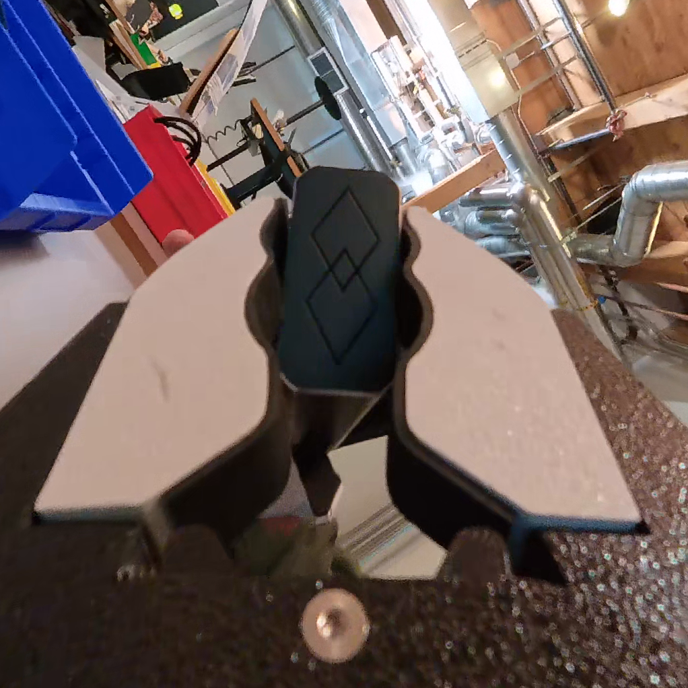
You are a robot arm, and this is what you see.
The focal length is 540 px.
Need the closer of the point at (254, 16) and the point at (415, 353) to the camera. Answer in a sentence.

From the camera's viewpoint, the closer of the point at (254, 16) and the point at (415, 353) is the point at (415, 353).

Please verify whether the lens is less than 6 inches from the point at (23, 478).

Yes

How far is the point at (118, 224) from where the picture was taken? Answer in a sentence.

The point at (118, 224) appears at a camera distance of 27.3 inches.

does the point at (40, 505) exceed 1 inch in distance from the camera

Yes

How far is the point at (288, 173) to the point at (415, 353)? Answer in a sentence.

Measured point to point, the point at (288, 173) and the point at (415, 353) are 119.3 inches apart.

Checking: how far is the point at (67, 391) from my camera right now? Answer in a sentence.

Looking through the camera, the point at (67, 391) is about 3.1 inches away.

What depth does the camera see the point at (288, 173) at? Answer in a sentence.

Looking through the camera, the point at (288, 173) is about 115.2 inches away.

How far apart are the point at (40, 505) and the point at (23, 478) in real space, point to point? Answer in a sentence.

distance from the point at (40, 505) to the point at (23, 478) is roughly 0.2 inches

